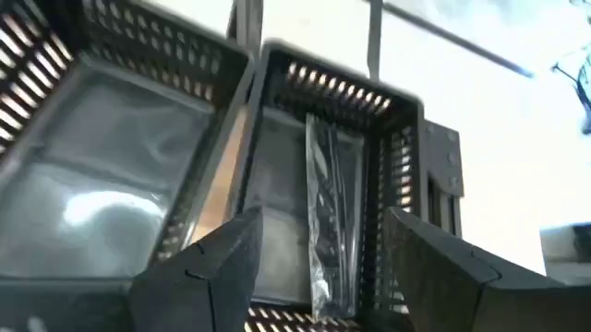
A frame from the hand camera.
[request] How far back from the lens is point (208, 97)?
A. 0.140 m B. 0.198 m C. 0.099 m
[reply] B
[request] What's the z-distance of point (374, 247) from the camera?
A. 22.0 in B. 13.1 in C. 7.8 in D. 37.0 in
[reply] C
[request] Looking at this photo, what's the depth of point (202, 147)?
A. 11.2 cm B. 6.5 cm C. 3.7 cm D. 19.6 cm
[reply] D
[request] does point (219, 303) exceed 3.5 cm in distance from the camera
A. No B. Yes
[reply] B
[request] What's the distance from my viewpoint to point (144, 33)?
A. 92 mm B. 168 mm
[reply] B
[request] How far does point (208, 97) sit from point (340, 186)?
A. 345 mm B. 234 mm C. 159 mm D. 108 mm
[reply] D
